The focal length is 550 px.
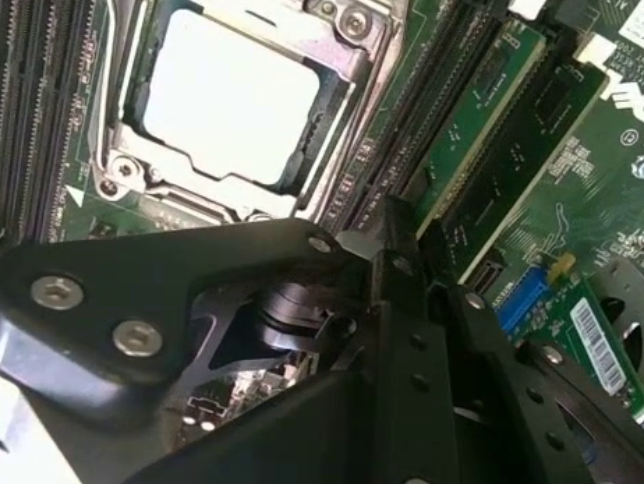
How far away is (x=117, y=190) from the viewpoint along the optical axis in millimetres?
185

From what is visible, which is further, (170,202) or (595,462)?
(170,202)

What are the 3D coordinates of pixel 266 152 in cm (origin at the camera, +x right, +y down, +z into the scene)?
(-1.6, -2.6, 16.6)

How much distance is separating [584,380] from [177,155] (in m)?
0.127

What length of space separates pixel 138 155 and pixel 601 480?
14.8 cm

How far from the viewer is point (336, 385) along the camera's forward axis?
8.6cm

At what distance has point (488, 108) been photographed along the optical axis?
140 millimetres

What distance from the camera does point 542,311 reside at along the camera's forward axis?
173mm

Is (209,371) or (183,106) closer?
(209,371)

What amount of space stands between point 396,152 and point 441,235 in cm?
3.1

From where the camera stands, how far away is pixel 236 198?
177 mm

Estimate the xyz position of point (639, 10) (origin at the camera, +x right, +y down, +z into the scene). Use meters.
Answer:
(0.084, -0.061, 0.141)

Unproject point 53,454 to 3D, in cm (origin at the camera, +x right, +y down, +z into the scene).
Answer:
(-3.3, 2.6, 6.9)

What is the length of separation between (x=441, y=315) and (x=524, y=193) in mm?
40

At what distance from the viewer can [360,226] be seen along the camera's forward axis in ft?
0.598

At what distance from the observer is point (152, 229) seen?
194mm

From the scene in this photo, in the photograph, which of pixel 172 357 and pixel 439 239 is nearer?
pixel 172 357

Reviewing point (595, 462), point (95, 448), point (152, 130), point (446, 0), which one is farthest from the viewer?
point (152, 130)

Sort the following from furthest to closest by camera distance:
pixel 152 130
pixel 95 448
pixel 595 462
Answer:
pixel 152 130, pixel 595 462, pixel 95 448

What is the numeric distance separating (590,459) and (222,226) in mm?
85

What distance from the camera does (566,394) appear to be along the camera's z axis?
109mm

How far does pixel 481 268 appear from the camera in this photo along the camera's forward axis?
0.176m

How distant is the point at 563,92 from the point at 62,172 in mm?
154
